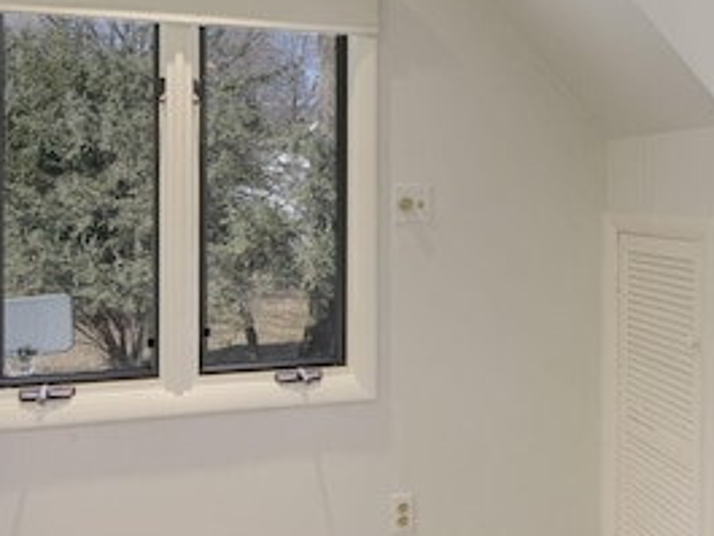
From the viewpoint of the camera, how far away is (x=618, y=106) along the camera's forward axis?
2.46 metres

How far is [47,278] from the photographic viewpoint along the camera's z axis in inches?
102

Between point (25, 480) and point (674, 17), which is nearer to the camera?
point (674, 17)

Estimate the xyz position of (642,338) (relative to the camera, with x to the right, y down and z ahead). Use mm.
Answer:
(904, 222, 2523)

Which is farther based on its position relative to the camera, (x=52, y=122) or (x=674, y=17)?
(x=52, y=122)

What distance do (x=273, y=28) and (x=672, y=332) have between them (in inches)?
58.9

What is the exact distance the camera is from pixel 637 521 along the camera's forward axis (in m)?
2.60

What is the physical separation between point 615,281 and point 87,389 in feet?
5.40

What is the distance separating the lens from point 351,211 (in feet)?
8.65

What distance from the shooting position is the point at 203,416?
2600 mm

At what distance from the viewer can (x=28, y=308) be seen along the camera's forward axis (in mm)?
2593

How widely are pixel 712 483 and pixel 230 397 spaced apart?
141 centimetres

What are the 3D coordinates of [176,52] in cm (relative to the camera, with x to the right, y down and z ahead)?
(-51, -63, 255)

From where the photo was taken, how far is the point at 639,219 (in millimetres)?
2488

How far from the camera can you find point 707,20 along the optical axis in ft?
6.43

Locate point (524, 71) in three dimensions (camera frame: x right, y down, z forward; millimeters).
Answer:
(553, -646, 2661)

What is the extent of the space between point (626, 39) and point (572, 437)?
138 centimetres

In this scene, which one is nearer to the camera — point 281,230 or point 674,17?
point 674,17

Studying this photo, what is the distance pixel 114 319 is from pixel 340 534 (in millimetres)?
948

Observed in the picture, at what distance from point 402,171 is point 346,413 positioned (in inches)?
30.7

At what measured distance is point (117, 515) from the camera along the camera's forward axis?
2.58 metres
